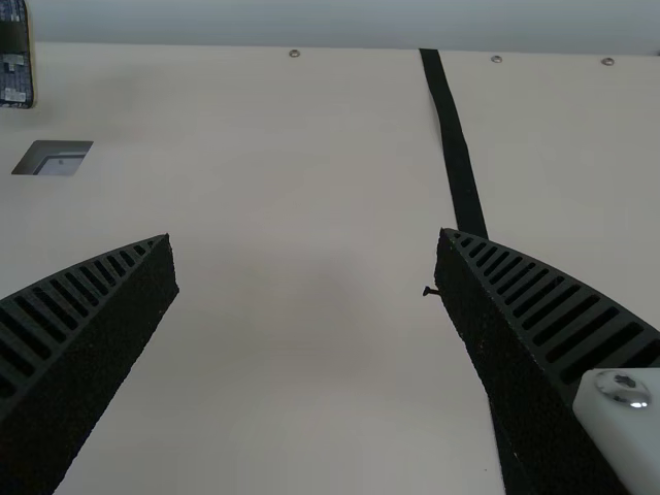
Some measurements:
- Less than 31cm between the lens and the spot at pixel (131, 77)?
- No.
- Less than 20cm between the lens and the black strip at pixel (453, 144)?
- No.
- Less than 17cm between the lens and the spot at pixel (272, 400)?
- No.
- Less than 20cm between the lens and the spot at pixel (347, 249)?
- No.
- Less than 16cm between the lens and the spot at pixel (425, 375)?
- No.
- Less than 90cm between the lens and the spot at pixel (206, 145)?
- Yes.
